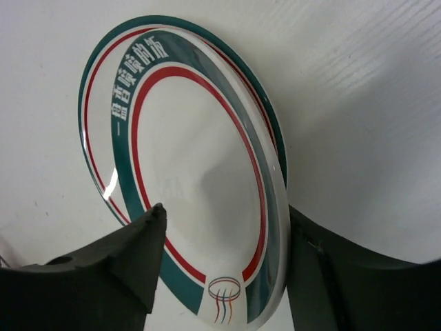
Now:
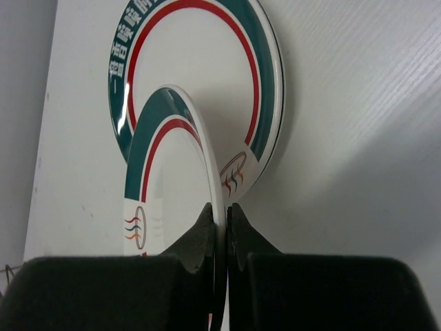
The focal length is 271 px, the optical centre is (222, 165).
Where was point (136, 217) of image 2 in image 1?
hidden
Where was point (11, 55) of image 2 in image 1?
out of view
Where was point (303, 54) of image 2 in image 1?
[313, 155]
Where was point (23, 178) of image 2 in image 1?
out of view
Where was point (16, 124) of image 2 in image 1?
out of view
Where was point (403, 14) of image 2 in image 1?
[422, 161]
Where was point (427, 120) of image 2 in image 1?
[413, 254]
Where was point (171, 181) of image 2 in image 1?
hidden
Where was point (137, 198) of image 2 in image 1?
hidden
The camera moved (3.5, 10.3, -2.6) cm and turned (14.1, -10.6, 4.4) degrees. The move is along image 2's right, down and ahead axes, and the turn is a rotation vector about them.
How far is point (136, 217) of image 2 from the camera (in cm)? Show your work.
Match in image 1: hidden, so can't triangulate
Estimated depth: about 24.7 cm
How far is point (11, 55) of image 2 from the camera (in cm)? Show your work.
Match in image 1: out of view, so can't triangulate
Estimated depth: about 43.5 cm
